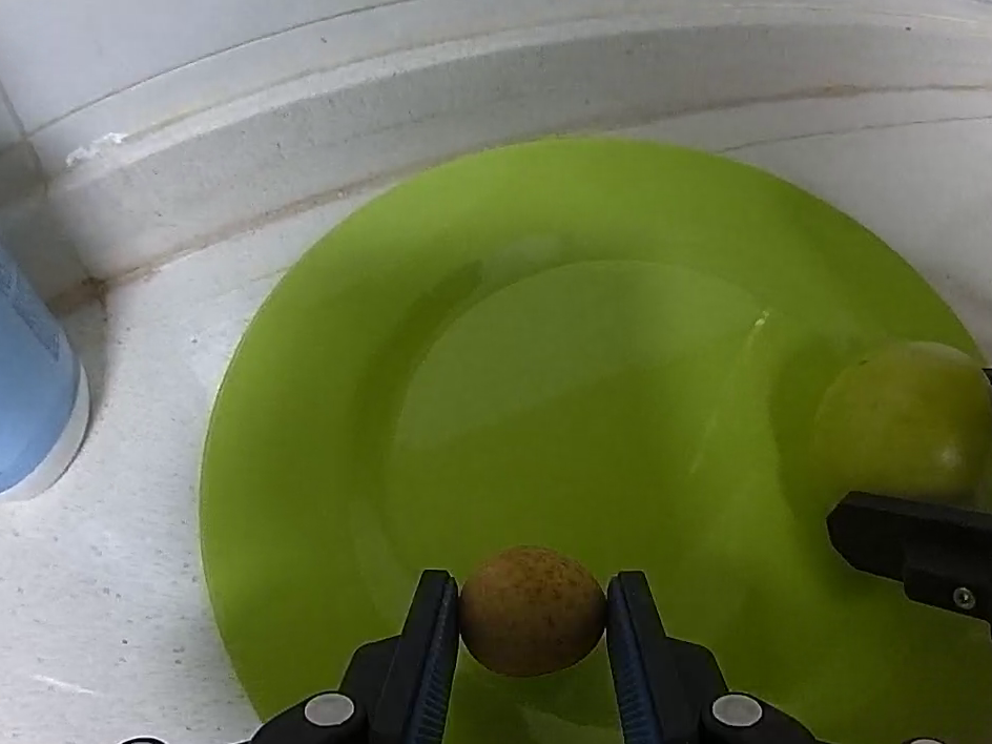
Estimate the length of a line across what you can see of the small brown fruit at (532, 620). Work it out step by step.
Actual size ≈ 2.3 cm
Endpoints: (532, 548), (532, 676)
Size in the image = 676 − 548 = 128 px
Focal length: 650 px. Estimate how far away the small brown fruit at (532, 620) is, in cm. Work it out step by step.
Depth = focal length × actual size ÷ size in the image = 650 × 2.3 ÷ 128 = 11.7 cm
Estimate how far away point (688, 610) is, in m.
0.142
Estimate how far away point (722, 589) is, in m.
0.145
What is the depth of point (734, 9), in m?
0.216
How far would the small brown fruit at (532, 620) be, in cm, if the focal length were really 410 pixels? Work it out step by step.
Depth = focal length × actual size ÷ size in the image = 410 × 2.3 ÷ 128 = 7.4 cm
